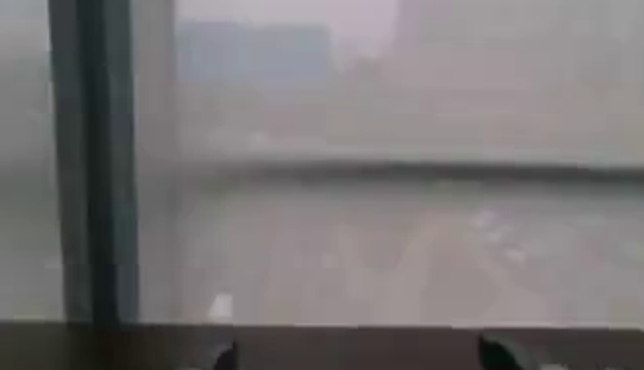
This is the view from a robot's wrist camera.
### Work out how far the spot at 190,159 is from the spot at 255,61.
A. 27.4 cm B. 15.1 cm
B

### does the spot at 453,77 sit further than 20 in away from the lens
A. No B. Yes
B

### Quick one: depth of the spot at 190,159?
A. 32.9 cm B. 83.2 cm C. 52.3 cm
B

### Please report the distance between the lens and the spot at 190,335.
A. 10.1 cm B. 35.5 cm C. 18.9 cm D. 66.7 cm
D

